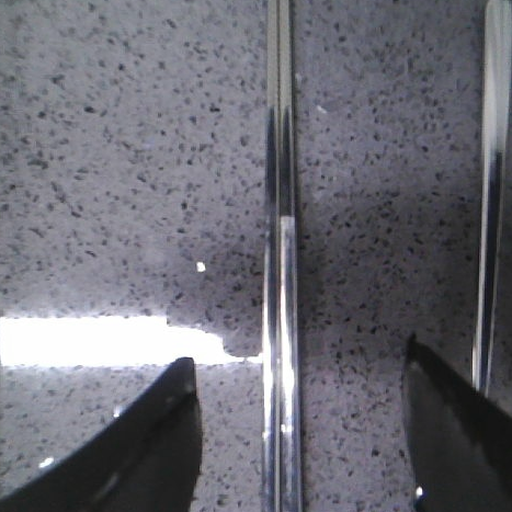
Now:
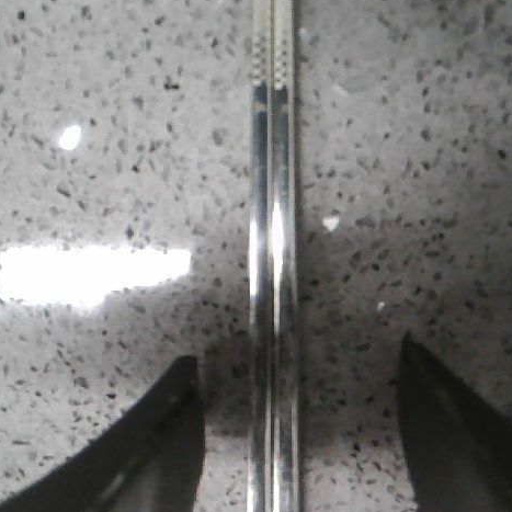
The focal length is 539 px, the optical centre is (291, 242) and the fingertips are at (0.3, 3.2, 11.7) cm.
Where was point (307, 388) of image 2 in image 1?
[303, 313]
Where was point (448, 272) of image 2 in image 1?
[396, 227]
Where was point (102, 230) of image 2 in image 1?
[165, 204]
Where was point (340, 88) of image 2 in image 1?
[321, 108]
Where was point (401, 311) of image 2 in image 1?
[366, 255]
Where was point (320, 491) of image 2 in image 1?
[314, 391]
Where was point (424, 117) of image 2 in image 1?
[375, 126]
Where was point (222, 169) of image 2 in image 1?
[246, 161]
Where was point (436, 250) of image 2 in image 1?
[387, 212]
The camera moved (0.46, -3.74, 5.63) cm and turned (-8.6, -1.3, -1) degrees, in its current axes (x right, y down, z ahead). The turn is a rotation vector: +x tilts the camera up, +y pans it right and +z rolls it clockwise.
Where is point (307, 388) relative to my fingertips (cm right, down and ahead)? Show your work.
In image 1: (303, 313)
Lens distortion: small
Corrected for the turn = (303, 313) rotated by (8.6, 1.3, 1) degrees = (315, 232)
Shift in y = 232 − 388 = -156 px
Pixels from centre = 232 − 242 = -10 px
Depth = (focal length × move down − pixels from centre × move ahead) ÷ shift = (539 × (-3.74) − (-10) × 5.63) ÷ (-156) = (-2015.86 − (-56.3)) ÷ (-156) = -1959.56 ÷ (-156) = 12.6 cm
Right of the camera = (x − centre x) × depth ÷ focal length = (307 − 291) × 12.6 ÷ 539 = 0.4 cm
Down from the camera = (y − centre y) × depth ÷ focal length = (388 − 242) × 12.6 ÷ 539 = 3.4 cm
From the fingertips = (right, down, depth) − fingertips = (0.4, 3.4, 12.6) − (0.3, 3.2, 11.7) = (0.1, 0.2, 0.9) cm
Would the fingertips close on that exact spot? maybe
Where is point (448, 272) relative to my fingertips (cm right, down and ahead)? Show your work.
In image 1: (396, 227)
Lens distortion: small
Corrected for the turn = (396, 227) rotated by (8.6, 1.3, 1) degrees = (411, 147)
Shift in y = 147 − 272 = -125 px
Pixels from centre = 147 − 242 = -95 px
Depth = (focal length × move down − pixels from centre × move ahead) ÷ shift = (539 × (-3.74) − (-95) × 5.63) ÷ (-125) = (-2015.86 − (-534.85)) ÷ (-125) = -1481.01 ÷ (-125) = 11.8 cm
Right of the camera = (x − centre x) × depth ÷ focal length = (448 − 291) × 11.8 ÷ 539 = 3.4 cm
Down from the camera = (y − centre y) × depth ÷ focal length = (272 − 242) × 11.8 ÷ 539 = 0.7 cm
From the fingertips = (right, down, depth) − fingertips = (3.4, 0.7, 11.8) − (0.3, 3.2, 11.7) = (3.1, -2.5, 0.1) cm
Would the fingertips close on that exact spot? no
